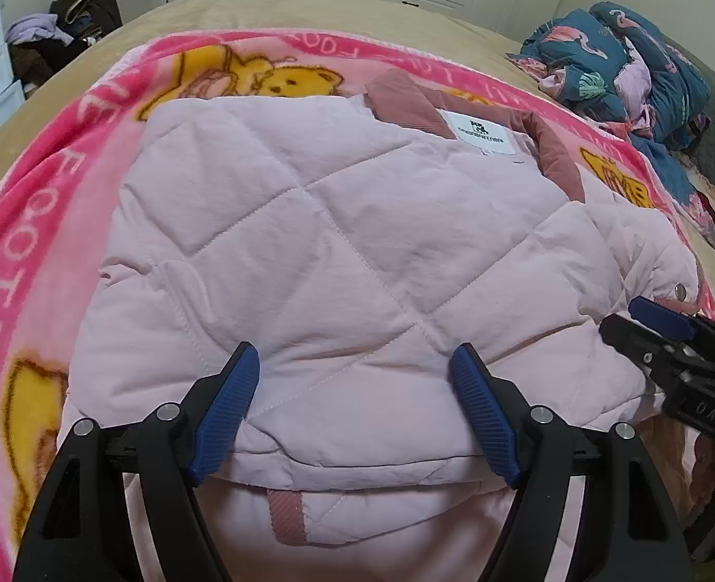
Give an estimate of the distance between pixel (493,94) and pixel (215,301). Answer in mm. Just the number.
518
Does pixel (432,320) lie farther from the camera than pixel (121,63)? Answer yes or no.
No.
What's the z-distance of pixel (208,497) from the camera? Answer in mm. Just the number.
91
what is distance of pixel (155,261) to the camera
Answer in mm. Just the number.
107
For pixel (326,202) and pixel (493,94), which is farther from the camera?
pixel (493,94)
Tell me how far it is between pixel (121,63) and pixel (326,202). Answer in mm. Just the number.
473
